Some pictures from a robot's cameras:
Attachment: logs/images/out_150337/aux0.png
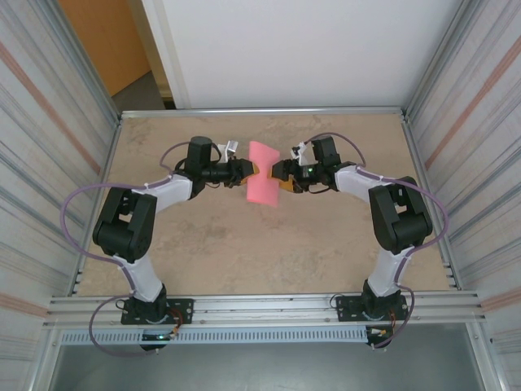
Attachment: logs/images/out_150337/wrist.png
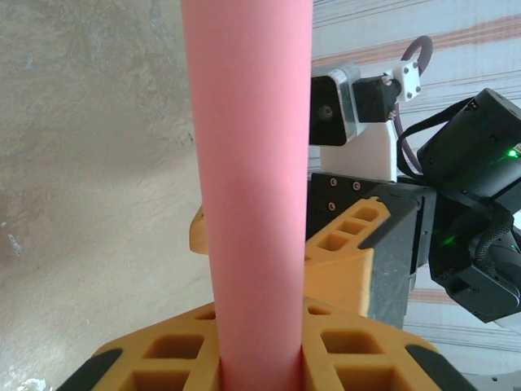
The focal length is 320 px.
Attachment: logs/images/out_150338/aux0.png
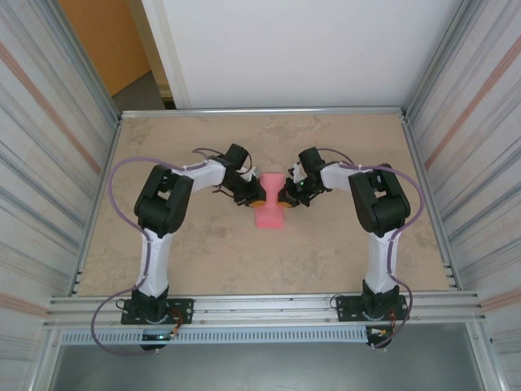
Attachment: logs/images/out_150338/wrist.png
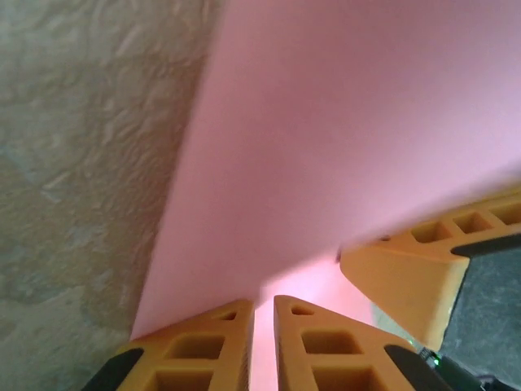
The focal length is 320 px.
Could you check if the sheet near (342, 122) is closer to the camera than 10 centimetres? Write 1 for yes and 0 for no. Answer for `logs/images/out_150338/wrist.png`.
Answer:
1
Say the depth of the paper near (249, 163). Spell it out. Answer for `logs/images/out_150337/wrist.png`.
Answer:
Five centimetres
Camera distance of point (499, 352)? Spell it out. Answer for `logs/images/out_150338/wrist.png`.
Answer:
Ten centimetres
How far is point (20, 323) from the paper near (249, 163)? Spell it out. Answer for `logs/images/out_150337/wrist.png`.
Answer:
Eighteen centimetres
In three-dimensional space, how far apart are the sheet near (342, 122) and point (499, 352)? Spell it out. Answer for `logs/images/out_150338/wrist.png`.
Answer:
Nine centimetres
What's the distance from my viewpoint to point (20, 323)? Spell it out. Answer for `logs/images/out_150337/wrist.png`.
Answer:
Sixteen centimetres
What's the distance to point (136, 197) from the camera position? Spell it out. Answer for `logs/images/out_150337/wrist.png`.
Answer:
Twenty-five centimetres
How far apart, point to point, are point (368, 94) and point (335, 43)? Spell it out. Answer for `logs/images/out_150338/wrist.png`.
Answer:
Two centimetres
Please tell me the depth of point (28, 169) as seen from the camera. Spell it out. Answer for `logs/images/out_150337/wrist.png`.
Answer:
Seventeen centimetres
